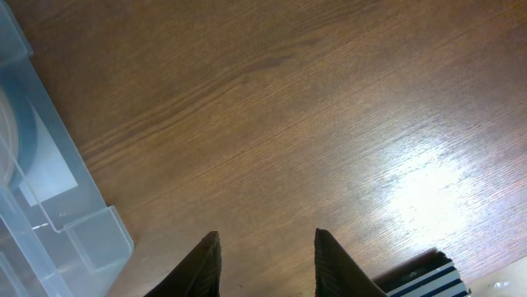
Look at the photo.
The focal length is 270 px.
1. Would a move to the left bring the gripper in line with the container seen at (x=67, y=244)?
yes
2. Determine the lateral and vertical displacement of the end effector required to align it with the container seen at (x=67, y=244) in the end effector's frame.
left 25.9 centimetres; down 19.2 centimetres
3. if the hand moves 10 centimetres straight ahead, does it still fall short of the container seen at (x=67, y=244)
yes
